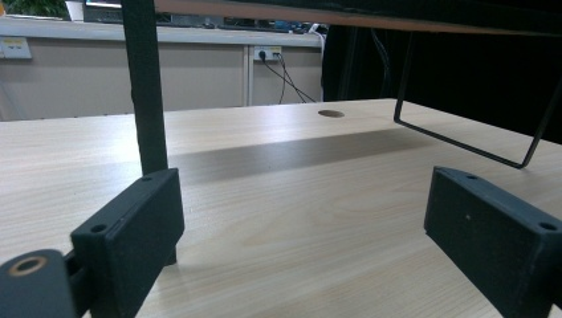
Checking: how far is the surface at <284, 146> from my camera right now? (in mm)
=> 462 mm
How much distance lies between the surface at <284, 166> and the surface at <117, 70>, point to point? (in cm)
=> 124.3 cm
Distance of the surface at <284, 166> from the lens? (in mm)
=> 389 mm
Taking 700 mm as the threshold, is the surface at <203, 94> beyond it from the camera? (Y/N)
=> Y
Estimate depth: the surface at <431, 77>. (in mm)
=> 1144 mm
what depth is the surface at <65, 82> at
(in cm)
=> 122.6 cm
